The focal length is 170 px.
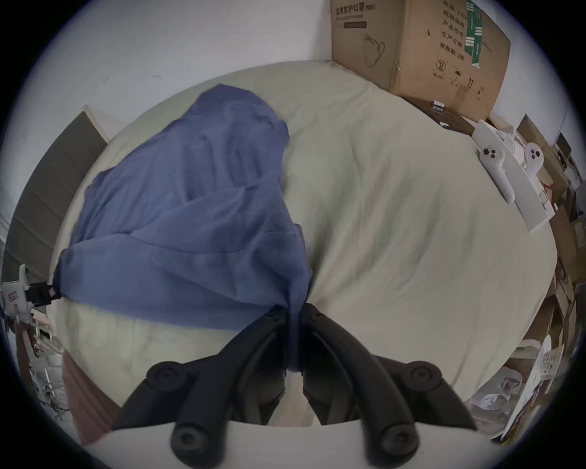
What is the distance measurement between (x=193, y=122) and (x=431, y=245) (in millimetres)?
439

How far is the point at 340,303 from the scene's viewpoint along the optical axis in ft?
0.40

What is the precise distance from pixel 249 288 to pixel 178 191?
6.21 inches

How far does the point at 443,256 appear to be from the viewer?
4.95 inches

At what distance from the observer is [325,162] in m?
0.18

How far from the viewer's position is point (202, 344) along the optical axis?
0.377ft

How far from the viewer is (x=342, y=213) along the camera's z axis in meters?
0.15

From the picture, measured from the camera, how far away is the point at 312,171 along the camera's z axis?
0.18 meters

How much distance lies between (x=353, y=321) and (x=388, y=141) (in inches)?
9.19

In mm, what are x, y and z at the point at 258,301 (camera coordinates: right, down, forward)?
(-25, 50, 122)

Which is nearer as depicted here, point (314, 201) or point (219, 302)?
point (219, 302)

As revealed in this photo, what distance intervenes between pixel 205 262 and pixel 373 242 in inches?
5.78

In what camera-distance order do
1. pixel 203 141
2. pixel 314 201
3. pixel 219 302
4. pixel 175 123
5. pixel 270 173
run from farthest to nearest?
pixel 175 123 > pixel 203 141 > pixel 270 173 > pixel 314 201 > pixel 219 302

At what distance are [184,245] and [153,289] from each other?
5.9cm

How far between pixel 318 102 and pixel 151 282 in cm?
37.8

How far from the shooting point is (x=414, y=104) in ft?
0.92

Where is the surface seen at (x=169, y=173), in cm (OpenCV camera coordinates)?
(-18.2, -9.0, 20.4)

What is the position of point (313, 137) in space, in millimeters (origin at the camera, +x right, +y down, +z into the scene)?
(27, -131, 209)

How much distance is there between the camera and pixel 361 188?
16.5 cm

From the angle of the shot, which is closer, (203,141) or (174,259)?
(174,259)

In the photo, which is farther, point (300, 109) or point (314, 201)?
point (300, 109)

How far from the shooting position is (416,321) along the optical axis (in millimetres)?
107

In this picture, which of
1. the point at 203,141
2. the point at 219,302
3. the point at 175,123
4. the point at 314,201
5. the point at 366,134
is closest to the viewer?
the point at 219,302
